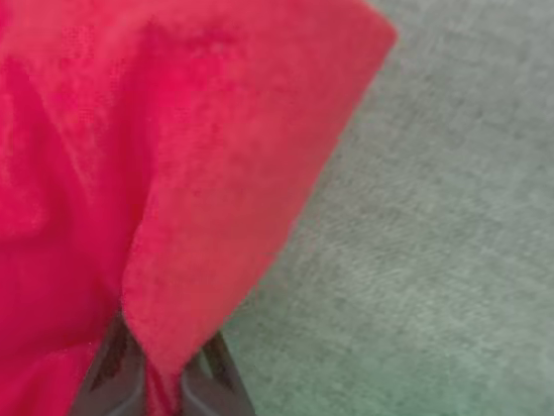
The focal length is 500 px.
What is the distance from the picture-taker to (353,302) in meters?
0.100

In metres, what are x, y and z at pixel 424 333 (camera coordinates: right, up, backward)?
(0.026, -0.023, -0.099)

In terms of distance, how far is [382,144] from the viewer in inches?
4.18

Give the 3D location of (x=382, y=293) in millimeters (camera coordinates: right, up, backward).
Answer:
(19, -16, -100)

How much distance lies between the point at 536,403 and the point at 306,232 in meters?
0.049

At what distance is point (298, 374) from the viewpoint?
97 mm

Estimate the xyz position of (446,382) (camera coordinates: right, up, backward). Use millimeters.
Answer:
(30, -31, -98)

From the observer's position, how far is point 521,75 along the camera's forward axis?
110 mm

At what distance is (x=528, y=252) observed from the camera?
0.102 metres

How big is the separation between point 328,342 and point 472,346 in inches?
0.98

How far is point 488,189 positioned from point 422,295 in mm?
24

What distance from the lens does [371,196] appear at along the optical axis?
0.341ft

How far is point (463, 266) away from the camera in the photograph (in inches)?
4.00

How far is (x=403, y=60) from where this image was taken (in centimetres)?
11.0

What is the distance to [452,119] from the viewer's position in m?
0.108

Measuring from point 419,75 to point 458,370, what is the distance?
5.7 cm

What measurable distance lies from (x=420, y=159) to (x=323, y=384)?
0.047 meters
